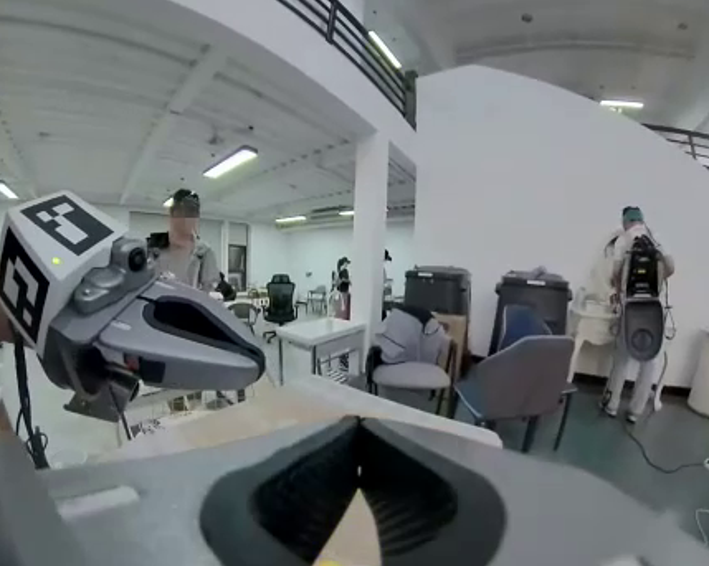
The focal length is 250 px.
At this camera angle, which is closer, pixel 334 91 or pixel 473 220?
pixel 334 91

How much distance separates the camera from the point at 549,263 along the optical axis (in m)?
2.207

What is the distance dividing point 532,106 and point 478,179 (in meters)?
1.129

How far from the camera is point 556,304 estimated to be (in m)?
1.566

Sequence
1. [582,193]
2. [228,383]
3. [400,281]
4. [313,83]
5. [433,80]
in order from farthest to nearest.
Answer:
[400,281]
[433,80]
[582,193]
[313,83]
[228,383]

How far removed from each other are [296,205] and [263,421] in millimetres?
5365

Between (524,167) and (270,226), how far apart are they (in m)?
5.270

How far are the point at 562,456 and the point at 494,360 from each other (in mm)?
1043

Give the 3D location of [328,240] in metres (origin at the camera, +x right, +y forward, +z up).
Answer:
(-0.658, 6.138, 1.076)

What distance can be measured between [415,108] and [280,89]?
6.387 ft

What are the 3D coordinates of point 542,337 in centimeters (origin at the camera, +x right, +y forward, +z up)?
(70.0, 77.6, -19.7)

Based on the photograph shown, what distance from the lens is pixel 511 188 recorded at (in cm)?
238.4

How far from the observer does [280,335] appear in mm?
2025

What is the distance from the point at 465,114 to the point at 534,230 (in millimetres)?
1628

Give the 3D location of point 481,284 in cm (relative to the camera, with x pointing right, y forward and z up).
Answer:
(143.6, 261.8, -1.0)

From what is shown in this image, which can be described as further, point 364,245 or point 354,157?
point 354,157

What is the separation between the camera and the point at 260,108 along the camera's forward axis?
214.7 centimetres

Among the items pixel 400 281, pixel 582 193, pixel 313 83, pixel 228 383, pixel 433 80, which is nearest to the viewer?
pixel 228 383

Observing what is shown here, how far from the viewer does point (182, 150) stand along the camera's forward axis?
2.808 m

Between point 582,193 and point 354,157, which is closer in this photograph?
point 582,193

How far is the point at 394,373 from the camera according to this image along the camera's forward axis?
1379 millimetres

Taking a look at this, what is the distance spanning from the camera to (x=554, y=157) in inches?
82.45

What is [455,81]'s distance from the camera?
259.4 cm
